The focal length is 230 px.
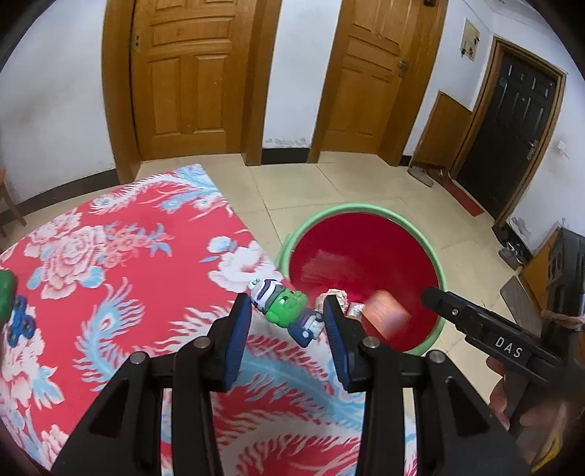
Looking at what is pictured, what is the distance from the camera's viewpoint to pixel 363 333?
0.085 m

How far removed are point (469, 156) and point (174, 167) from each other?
9.645 feet

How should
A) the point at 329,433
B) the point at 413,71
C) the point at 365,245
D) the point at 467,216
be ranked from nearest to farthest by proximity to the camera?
1. the point at 329,433
2. the point at 365,245
3. the point at 413,71
4. the point at 467,216

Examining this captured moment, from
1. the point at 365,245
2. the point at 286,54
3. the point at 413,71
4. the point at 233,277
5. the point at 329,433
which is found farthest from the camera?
the point at 413,71

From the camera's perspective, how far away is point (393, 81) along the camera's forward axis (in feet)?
4.644

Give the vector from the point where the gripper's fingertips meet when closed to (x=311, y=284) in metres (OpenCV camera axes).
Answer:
(0.046, 0.053, 0.331)

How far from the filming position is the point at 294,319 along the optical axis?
11.3cm

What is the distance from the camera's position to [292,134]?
138.1 centimetres

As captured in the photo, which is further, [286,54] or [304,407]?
[286,54]

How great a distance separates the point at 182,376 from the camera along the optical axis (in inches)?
2.23

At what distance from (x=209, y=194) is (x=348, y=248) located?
0.832 feet

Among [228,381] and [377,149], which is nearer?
[228,381]

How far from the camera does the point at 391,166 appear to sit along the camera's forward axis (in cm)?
186.7

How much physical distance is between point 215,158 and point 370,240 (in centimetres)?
141.0

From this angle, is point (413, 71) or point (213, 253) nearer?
point (213, 253)

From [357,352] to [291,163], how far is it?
1.582m

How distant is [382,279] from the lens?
41.4 centimetres

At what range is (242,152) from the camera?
58.10 inches

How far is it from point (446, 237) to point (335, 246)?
1.314 metres

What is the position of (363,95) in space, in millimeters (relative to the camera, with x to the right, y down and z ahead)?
(599, -1192, 1477)

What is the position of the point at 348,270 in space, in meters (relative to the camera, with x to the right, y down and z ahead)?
(0.120, 0.057, 0.447)

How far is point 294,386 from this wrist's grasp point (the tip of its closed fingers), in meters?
0.076

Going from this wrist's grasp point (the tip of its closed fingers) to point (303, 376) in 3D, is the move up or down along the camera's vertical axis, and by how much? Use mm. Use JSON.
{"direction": "down", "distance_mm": 69}

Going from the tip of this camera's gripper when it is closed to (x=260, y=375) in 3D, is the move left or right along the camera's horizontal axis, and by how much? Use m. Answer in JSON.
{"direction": "left", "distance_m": 0.022}

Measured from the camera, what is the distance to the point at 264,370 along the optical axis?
15.2 cm

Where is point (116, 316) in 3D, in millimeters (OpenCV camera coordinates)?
(-161, 69, 154)

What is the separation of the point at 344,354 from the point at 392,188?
1.751 m
